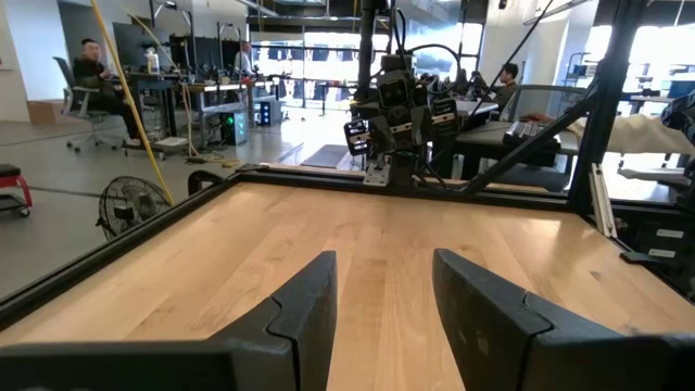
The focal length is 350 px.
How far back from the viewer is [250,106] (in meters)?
4.652

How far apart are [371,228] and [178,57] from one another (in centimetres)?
430.6

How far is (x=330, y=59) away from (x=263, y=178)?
4215 mm

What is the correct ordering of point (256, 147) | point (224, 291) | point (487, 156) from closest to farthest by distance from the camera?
point (224, 291), point (487, 156), point (256, 147)

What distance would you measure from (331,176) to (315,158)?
293.2 centimetres

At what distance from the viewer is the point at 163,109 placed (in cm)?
426.9

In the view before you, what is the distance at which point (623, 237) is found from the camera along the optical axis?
0.711 meters

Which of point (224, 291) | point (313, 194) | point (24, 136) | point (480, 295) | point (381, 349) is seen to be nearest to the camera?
point (480, 295)

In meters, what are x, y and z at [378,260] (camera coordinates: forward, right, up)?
(0.489, 0.039, -0.084)

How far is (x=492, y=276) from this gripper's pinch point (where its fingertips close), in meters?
0.035

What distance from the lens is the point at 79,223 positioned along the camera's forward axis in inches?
93.00

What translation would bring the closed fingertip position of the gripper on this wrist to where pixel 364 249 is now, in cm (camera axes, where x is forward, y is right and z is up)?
(40.6, 1.1, -5.4)

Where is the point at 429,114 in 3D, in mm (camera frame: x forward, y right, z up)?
(549, 124, 133)

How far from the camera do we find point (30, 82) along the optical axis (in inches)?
187.02

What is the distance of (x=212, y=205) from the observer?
648mm

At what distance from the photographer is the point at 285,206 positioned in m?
0.662

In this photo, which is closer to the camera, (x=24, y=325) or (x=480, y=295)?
(x=480, y=295)

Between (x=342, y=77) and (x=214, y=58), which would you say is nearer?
(x=214, y=58)

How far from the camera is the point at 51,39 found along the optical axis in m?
4.895

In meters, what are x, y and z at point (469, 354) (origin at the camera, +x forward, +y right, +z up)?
(0.081, 0.028, -0.036)

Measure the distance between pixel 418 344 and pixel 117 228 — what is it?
180.9 cm

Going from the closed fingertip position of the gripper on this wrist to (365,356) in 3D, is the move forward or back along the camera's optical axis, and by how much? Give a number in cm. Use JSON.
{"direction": "forward", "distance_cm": 20.8}

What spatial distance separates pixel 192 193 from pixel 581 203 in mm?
784

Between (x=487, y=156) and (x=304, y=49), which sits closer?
(x=487, y=156)

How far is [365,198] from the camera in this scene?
2.406 ft

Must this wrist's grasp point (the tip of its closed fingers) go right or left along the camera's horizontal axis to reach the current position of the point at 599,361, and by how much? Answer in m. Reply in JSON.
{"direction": "right", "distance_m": 0.022}

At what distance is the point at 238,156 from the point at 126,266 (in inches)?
133.02
